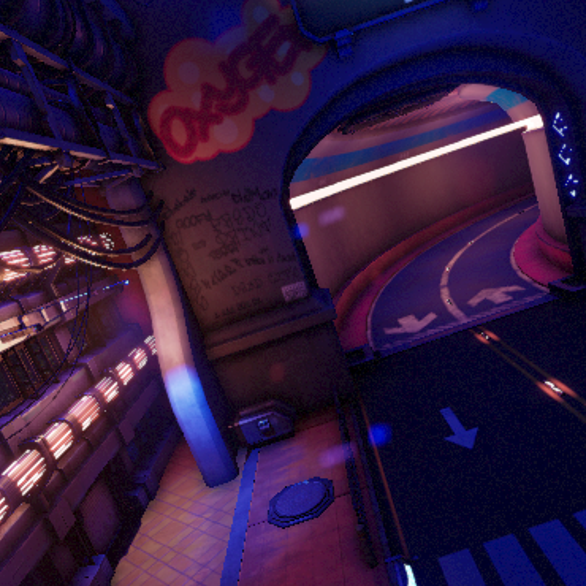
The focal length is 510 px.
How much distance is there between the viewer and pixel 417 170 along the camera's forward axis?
51.9 meters

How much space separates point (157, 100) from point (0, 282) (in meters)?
8.80

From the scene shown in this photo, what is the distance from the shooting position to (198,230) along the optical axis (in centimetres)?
1981

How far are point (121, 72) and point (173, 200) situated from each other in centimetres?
456

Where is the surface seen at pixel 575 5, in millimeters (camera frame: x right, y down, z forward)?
(10264, -10361, 18071)

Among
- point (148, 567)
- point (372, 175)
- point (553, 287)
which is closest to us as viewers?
point (148, 567)

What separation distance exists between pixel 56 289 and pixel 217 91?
887cm

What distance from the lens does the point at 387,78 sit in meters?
21.1

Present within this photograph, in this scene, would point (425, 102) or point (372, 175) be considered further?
point (372, 175)

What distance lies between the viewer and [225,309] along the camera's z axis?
20.4 m

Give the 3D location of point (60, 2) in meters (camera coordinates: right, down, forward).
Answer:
(-5.38, -6.79, 12.78)

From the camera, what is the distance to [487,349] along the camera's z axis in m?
20.9

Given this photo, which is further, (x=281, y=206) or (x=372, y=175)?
(x=372, y=175)

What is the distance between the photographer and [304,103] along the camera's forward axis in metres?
18.9

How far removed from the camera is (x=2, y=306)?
48.8 ft

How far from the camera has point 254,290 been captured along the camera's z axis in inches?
795

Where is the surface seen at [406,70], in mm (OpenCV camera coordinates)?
(4728, -9104, 21002)

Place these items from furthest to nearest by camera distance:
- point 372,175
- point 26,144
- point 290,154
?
1. point 372,175
2. point 290,154
3. point 26,144

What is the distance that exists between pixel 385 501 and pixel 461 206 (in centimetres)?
4774

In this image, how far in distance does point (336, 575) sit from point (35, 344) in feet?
37.3

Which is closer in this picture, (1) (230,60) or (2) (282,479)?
(2) (282,479)

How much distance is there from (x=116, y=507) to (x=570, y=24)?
918 inches

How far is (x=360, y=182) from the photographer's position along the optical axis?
45.6 metres
